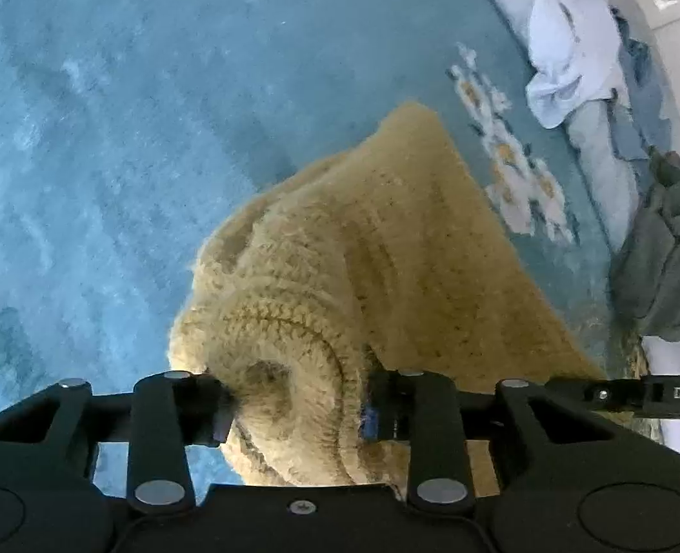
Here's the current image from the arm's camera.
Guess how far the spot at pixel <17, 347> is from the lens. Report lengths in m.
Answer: About 0.156 m
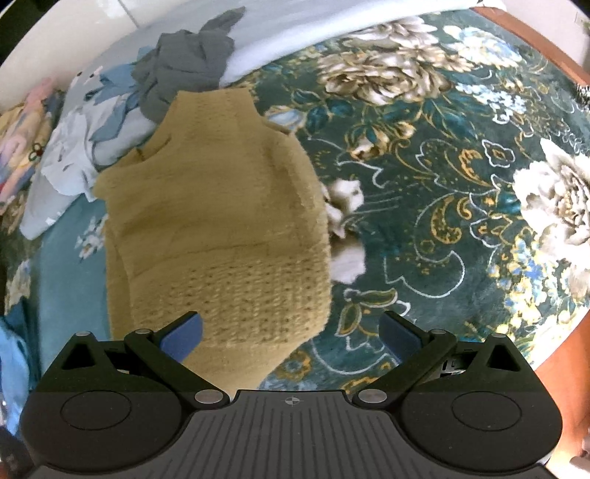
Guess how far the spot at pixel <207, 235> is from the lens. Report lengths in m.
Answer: About 0.325 m
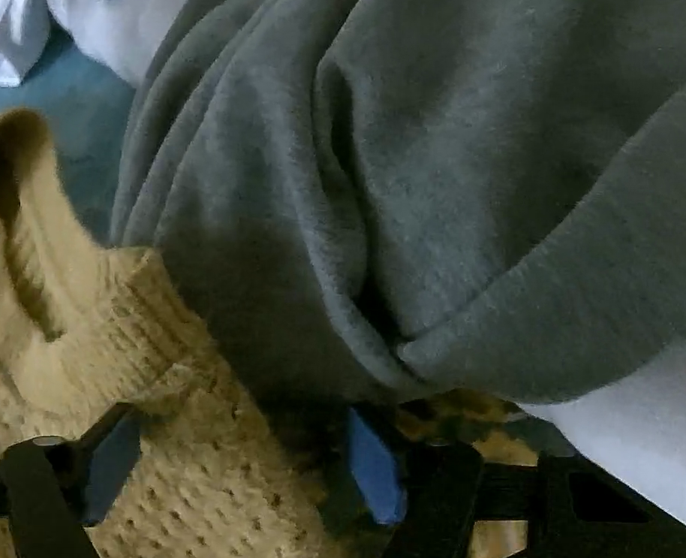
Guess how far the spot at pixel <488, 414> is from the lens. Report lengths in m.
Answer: About 0.190 m
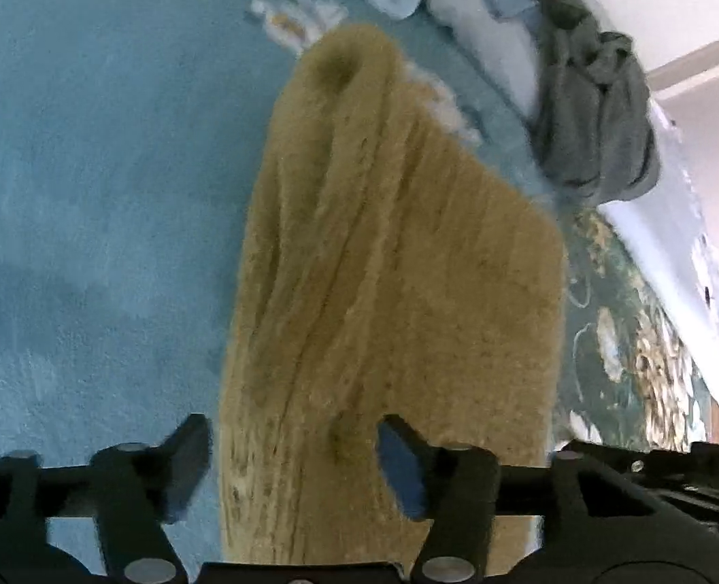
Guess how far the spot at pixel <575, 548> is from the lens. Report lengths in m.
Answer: About 0.063 m
